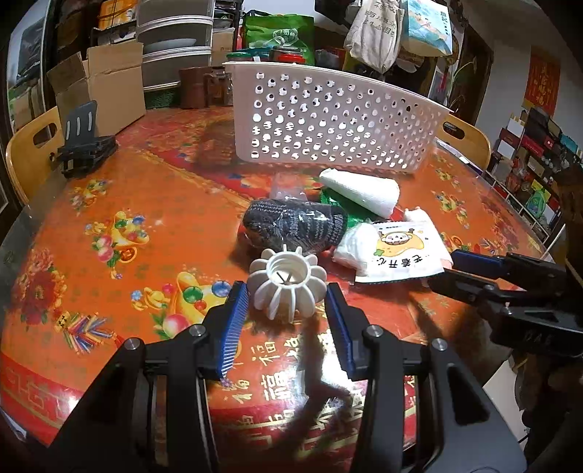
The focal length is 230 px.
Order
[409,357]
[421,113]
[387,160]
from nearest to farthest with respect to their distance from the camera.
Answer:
[409,357], [421,113], [387,160]

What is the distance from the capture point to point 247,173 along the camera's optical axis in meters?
0.249

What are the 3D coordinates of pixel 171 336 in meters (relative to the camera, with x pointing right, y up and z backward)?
(-0.072, -0.061, -0.113)

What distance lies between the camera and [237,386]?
0.329 ft

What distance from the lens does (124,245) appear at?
0.153 metres

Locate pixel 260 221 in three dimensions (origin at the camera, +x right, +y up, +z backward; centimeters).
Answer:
(-1.9, 0.9, -13.8)

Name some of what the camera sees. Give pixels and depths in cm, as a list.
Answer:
- white ribbed ball (286, 287): 11.0 cm

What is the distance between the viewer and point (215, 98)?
1.543ft

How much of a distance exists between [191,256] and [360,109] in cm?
21.8

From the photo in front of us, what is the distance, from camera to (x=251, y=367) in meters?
0.110

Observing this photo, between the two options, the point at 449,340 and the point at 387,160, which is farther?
the point at 387,160

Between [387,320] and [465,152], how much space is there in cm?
84.3

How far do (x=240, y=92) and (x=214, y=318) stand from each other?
7.96 inches

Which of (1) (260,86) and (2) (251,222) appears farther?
(1) (260,86)

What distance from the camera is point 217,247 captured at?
168 millimetres

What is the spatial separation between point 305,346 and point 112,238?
0.183 m

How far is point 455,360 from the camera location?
0.173 ft

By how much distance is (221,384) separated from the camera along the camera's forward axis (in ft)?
0.326
